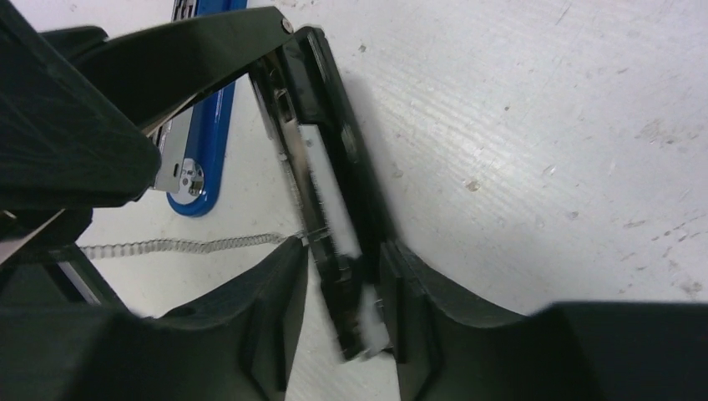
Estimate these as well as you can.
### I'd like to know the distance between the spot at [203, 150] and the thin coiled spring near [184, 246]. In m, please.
About 0.063 m.

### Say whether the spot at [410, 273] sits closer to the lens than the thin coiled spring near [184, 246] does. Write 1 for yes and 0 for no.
1

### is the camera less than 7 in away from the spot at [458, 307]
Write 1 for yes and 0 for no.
1

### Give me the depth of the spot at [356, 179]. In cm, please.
About 15.3 cm.

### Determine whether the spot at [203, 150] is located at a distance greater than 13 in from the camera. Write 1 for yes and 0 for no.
0

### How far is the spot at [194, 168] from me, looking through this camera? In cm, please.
About 21.8 cm.

